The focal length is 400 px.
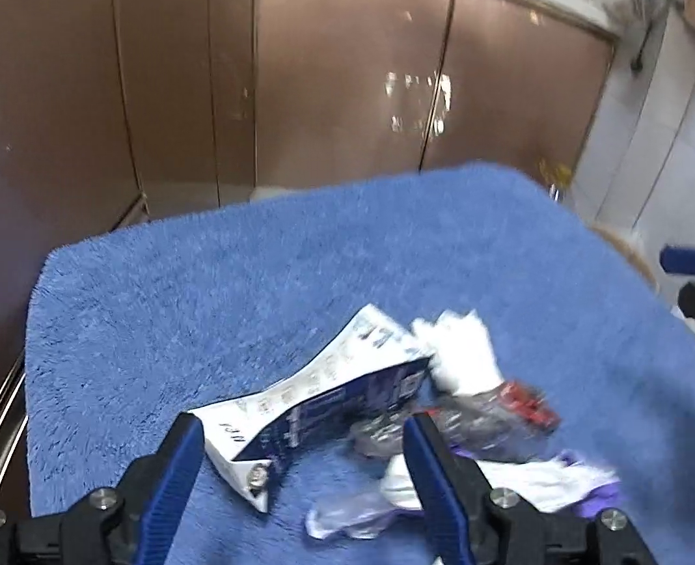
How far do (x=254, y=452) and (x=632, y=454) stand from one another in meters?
0.25

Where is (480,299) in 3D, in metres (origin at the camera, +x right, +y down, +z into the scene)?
(0.104, 0.012, 0.299)

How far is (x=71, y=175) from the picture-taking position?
285 mm

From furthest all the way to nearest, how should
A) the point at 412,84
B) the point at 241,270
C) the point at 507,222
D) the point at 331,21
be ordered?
1. the point at 412,84
2. the point at 331,21
3. the point at 507,222
4. the point at 241,270

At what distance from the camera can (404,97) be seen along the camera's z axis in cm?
88.7

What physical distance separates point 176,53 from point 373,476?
0.54 meters

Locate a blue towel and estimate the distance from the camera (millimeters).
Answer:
(244, 292), 273 millimeters

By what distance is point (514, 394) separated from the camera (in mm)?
210

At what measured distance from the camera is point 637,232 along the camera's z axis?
84.8 cm

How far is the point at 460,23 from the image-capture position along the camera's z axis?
2.457 ft

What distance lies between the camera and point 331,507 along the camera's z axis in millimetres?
162

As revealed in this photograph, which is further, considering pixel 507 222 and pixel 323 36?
pixel 323 36

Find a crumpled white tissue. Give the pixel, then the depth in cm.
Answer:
[463, 357], 24.1 cm

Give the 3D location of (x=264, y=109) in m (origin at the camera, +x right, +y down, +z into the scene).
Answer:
(-0.196, -0.434, 0.915)

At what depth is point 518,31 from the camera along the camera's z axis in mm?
741

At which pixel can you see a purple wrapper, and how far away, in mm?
(602, 500), 165 mm

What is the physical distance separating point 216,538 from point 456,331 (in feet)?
0.63

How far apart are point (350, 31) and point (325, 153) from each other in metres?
0.33

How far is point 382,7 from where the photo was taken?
2.421 ft

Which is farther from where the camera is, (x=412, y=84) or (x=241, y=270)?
(x=412, y=84)
